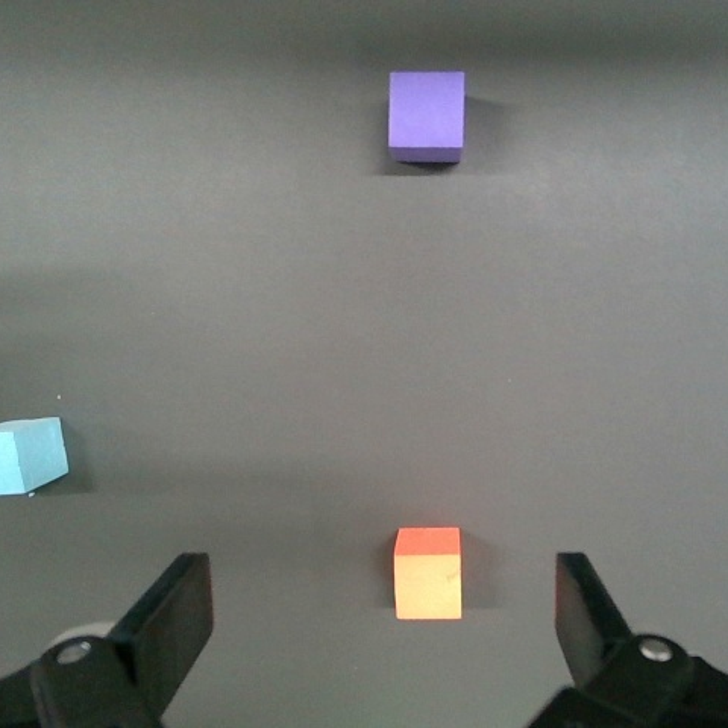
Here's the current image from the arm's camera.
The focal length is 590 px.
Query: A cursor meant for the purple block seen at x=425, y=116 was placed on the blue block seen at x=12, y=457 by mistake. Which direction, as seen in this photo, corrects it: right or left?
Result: Right.
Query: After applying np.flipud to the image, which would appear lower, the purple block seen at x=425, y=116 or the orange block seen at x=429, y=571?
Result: The purple block.
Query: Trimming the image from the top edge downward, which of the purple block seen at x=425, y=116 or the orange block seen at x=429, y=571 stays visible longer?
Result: The orange block.
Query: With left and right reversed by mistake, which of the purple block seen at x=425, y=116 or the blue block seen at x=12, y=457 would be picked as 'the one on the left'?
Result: The purple block.
